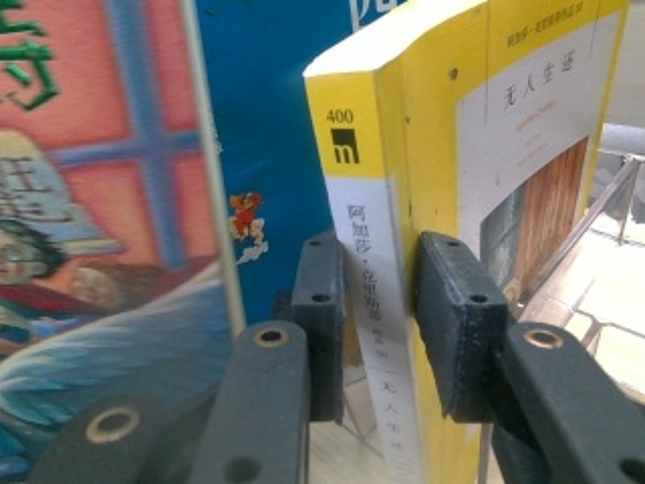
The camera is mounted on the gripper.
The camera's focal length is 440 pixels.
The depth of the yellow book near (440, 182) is 102 mm.
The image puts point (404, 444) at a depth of 141 mm.
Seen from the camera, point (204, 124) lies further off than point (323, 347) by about 104 mm.
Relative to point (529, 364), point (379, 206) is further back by 25 mm.
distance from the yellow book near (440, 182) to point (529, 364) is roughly 51 mm
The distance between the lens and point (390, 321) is 103 mm.
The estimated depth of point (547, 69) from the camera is 159 mm.
